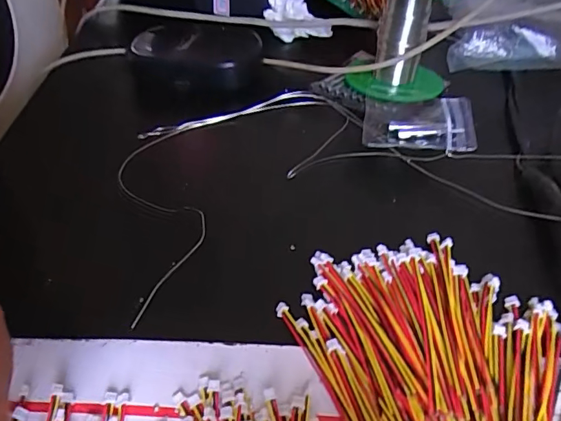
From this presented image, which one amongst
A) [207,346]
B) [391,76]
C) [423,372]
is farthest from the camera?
[391,76]

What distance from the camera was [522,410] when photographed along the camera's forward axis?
0.576 ft

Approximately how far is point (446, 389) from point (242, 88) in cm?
24.4

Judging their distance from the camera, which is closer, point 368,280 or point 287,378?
point 287,378

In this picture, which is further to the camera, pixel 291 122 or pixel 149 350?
pixel 291 122

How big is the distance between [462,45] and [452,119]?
56 mm

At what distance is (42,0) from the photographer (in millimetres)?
482

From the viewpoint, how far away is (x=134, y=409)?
191mm

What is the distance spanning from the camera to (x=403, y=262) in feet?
0.73

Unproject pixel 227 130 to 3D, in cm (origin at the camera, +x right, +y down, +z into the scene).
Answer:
(-3.6, -5.5, 33.0)

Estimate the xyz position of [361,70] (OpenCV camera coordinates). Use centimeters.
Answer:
(5.5, -9.6, 33.2)

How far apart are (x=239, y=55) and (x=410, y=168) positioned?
14.5 centimetres

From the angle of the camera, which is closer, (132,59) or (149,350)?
(149,350)

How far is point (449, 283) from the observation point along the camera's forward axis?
220 millimetres

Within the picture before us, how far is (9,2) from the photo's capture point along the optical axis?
1.485 ft

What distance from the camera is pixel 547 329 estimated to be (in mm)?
202

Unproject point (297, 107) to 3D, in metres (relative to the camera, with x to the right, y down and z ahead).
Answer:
(0.012, -0.071, 0.337)

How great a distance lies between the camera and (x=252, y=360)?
0.663ft

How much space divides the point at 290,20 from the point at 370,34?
0.06 meters

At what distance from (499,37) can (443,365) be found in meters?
0.23

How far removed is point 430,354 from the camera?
0.628 feet

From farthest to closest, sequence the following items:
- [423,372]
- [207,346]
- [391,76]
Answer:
[391,76] > [207,346] > [423,372]

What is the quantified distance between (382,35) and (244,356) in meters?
0.23
